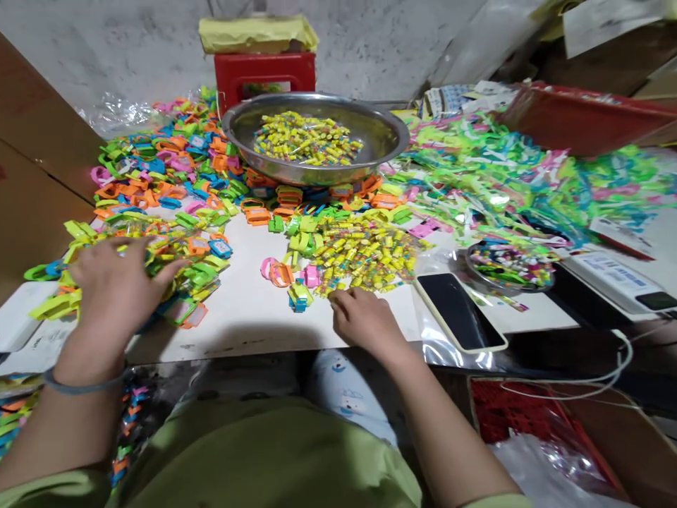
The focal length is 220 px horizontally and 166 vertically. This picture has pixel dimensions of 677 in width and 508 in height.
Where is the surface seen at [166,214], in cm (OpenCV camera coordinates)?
(-44.2, -13.6, 47.7)

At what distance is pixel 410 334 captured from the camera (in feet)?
1.323

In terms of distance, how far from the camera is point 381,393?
370 mm

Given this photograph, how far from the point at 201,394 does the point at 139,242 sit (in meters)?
0.319

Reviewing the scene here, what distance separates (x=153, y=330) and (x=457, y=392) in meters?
0.659

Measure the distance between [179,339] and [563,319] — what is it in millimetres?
658

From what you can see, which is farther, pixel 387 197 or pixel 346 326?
pixel 387 197

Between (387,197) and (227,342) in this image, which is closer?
(227,342)

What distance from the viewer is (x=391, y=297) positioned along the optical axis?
44.6 cm

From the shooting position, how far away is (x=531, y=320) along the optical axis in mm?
473

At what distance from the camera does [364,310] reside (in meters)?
0.339

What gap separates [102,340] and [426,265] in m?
0.509

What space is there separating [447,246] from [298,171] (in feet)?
1.299

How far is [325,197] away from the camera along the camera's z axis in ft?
1.777

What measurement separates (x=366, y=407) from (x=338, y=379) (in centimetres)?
6.0

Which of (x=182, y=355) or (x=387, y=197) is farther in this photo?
(x=387, y=197)

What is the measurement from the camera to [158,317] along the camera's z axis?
29.7 cm

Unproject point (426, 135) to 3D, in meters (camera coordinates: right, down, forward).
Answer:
(0.218, -0.414, 0.644)

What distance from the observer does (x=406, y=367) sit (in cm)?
29.2

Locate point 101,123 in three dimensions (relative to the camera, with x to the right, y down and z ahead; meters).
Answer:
(-0.802, -0.600, 0.563)

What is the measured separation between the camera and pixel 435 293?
529mm
